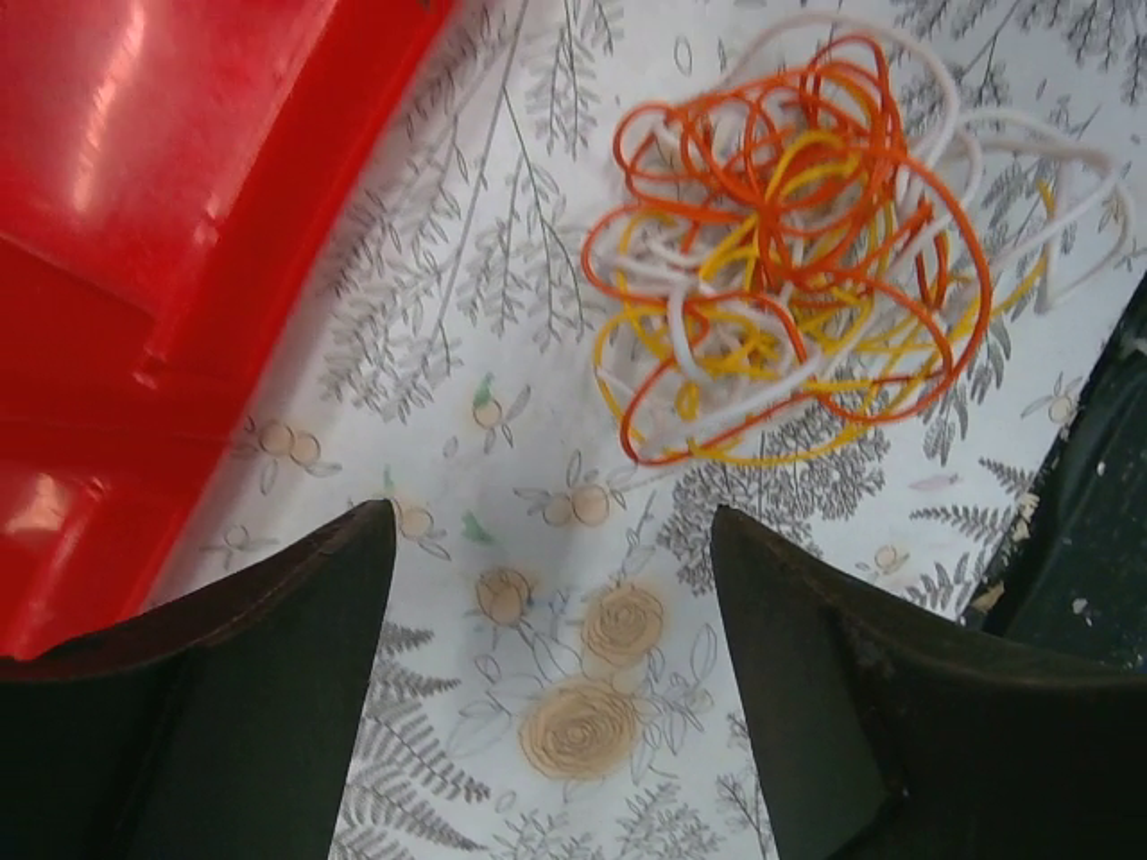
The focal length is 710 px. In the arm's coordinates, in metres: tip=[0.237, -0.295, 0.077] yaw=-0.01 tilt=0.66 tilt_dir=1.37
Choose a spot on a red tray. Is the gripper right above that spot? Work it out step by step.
Red tray: at (185, 142)
Going straight down, the gripper lands at: (526, 454)
Offset right in the image ≈ -0.084 m
Offset up in the image ≈ 0.082 m
Image right, in the arm's axes = (cos(yaw), sin(yaw)) = (cos(-0.01), sin(-0.01)) = (1.000, -0.010)
Image up, in the arm's axes = (-sin(yaw), cos(yaw)) = (0.010, 1.000)
Move = offset right × image right + offset up × image up = -0.084 × (1.000, -0.010) + 0.082 × (0.010, 1.000) = (-0.083, 0.083) m
Goal = tip + move = (0.237, -0.295) + (-0.083, 0.083) = (0.154, -0.212) m
Distance to move = √((-0.083)² + 0.083²) = 0.117 m
Lined up (within 0.02 m)? 0.117 ≥ 0.02, so no
